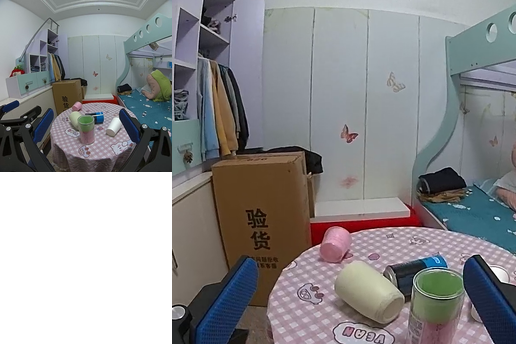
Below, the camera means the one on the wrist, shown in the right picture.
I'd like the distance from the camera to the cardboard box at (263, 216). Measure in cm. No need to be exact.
120 cm.
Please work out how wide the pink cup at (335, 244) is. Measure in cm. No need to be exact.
About 7 cm, judging by the image.
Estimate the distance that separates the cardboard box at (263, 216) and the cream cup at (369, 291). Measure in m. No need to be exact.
Looks like 0.94 m.
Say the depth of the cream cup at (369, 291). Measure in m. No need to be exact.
The cream cup at (369, 291) sits about 0.39 m away.
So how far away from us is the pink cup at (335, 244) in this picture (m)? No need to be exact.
Somewhere near 0.58 m.
